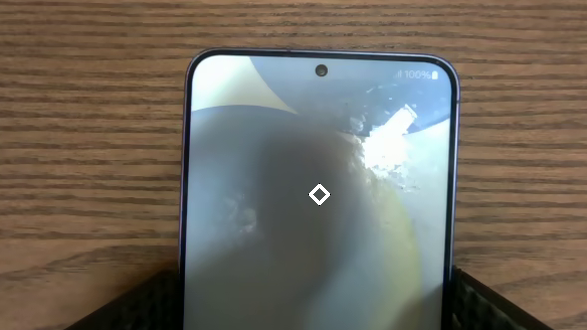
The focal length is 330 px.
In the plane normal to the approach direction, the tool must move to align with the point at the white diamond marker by 0.2in to the right and 1.1in up.
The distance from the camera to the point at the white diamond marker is 3.5in.
